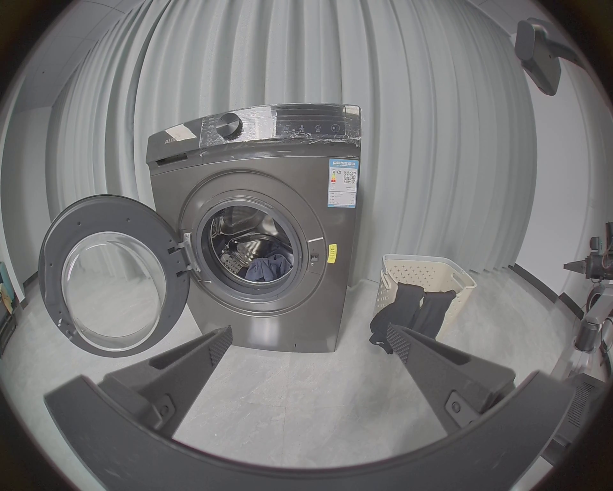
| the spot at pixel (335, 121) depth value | 304 mm |
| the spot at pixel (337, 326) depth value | 542 mm |
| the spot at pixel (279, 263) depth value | 727 mm |
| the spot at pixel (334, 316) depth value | 523 mm |
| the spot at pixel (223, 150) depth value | 332 mm |
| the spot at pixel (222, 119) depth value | 297 mm |
